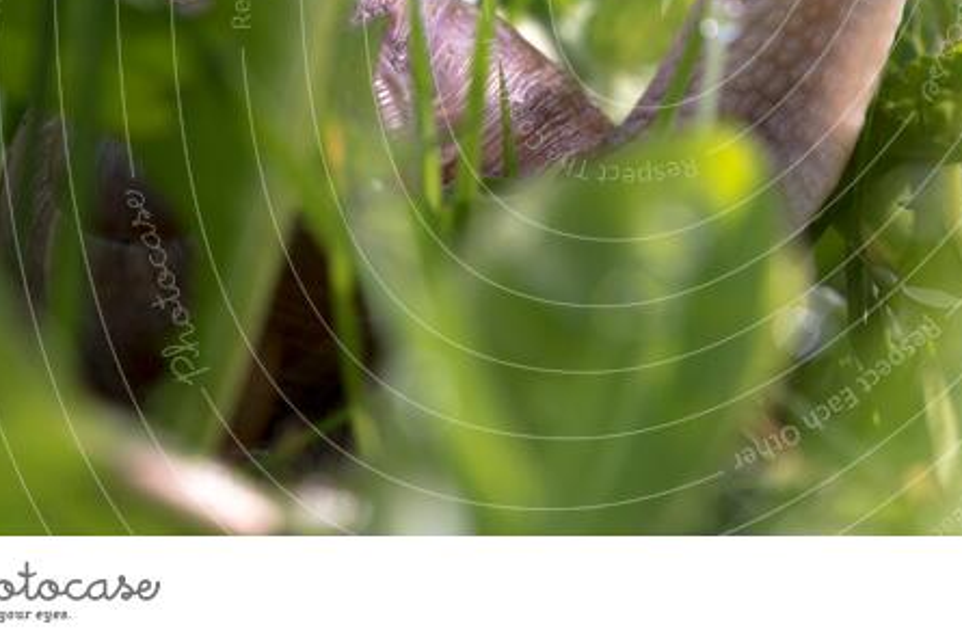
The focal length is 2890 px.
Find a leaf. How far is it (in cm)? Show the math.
Pixel: (608, 336)
Opposite edges: (487, 526), (742, 137)
Span in the image = sqrt((742 - 487)^2 + (526 - 137)^2) = 465 px
Physical span ≈ 3.2 cm
Distance from the camera = focal length * physical span / span in the image = 2890 * 3.2 / 465 = 19.9 cm
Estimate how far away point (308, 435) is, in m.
0.22
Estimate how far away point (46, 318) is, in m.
0.22
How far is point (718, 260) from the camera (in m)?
0.20
